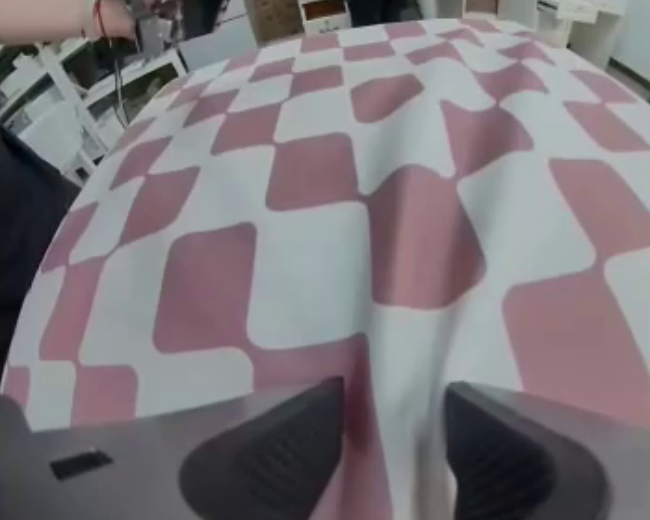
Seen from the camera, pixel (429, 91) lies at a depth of 22 cm.
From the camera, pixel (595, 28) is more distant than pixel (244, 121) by 100 cm.
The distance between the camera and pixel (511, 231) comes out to 13 cm.
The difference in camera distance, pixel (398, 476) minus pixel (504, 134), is -7 cm.
